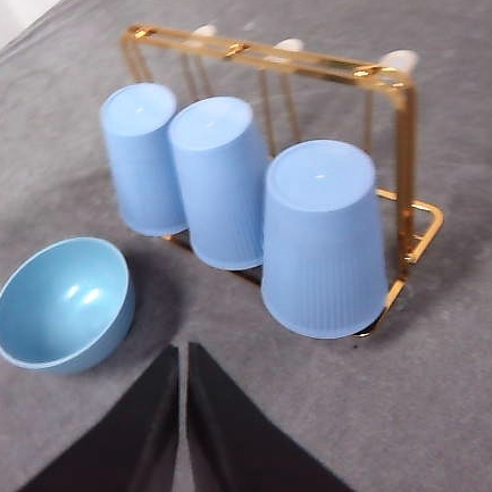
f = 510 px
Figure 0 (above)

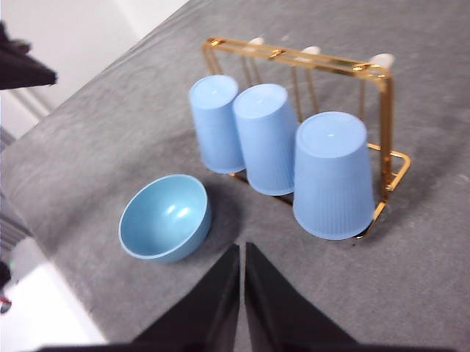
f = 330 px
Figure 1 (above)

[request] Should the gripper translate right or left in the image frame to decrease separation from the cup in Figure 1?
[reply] right
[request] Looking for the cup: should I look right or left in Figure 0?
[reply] right
